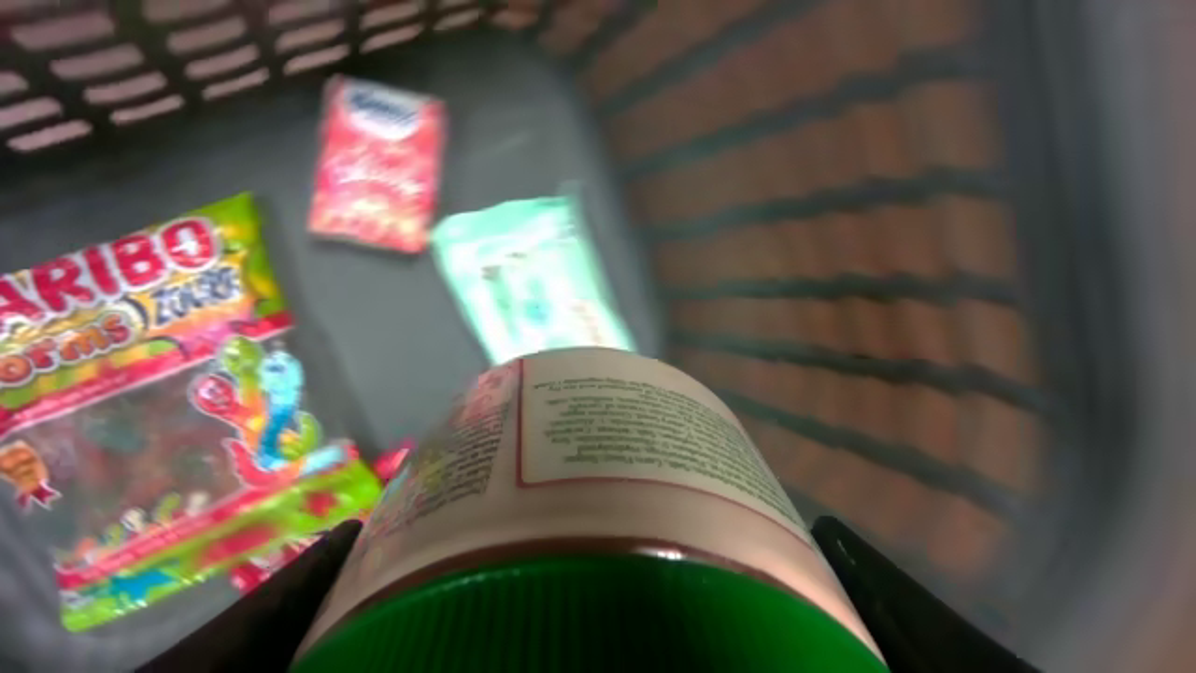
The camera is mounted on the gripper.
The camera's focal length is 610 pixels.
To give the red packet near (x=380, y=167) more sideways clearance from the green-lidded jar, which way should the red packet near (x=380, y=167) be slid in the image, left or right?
Left
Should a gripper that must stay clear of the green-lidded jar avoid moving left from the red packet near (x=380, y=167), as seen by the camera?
No
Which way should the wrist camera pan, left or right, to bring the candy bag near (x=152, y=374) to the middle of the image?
Left
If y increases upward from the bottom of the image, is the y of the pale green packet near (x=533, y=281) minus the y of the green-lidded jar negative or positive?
Positive
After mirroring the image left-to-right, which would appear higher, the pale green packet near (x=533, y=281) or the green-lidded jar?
The pale green packet
